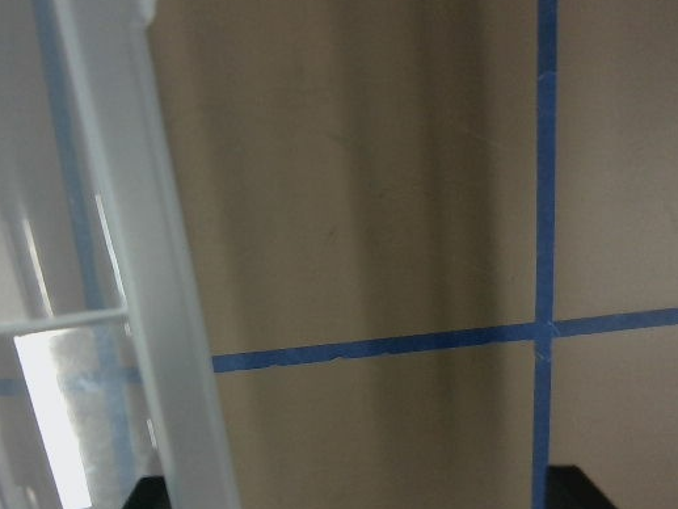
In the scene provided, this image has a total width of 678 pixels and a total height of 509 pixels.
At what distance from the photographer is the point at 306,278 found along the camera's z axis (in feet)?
1.05

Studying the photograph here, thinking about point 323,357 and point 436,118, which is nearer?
point 436,118

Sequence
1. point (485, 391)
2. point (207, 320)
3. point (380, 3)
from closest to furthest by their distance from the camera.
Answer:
point (380, 3), point (207, 320), point (485, 391)

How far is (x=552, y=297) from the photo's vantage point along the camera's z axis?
1.112 feet

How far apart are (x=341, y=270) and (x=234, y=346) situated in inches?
2.78

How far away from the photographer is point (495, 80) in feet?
1.01

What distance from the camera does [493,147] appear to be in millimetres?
315

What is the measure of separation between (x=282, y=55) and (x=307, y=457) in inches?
8.54

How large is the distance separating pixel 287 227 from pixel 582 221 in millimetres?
156

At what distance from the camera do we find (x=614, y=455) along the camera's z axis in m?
0.37

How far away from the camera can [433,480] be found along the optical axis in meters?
0.36

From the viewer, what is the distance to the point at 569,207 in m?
0.33

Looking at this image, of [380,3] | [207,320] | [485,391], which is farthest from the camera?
[485,391]

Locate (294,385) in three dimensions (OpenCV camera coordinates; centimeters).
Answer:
(-2.5, 7.2, 33.4)

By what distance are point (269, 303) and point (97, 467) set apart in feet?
0.44

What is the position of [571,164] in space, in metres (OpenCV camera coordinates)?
(0.120, -0.046, 0.322)

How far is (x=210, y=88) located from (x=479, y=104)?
13.3cm

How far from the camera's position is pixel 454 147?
0.31 meters

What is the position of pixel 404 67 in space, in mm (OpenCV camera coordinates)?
(32, -91, 300)

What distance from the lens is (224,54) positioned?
289 millimetres

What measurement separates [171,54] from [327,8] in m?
0.08

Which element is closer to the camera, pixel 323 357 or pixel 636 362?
pixel 323 357

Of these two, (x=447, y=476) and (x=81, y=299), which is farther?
(x=447, y=476)
